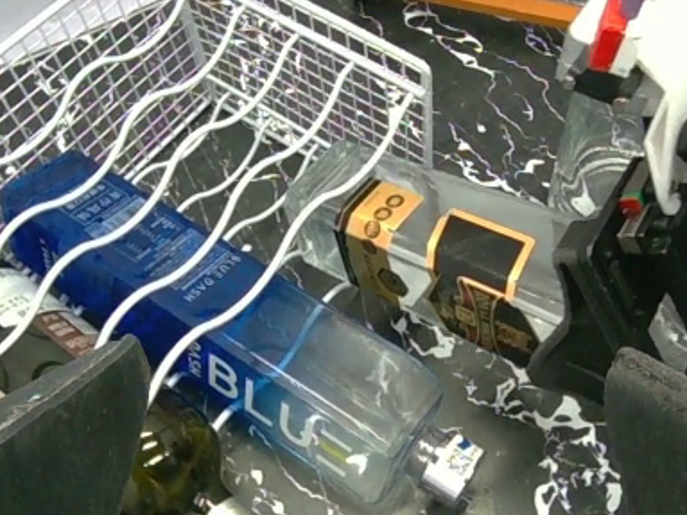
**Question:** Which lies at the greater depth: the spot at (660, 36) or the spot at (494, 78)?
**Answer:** spot at (494, 78)

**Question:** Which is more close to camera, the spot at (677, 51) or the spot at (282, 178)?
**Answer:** spot at (677, 51)

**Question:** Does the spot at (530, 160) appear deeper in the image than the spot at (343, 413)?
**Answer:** yes

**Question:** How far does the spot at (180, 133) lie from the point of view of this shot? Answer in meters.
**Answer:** 0.576

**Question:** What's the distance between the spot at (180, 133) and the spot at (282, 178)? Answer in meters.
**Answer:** 0.088

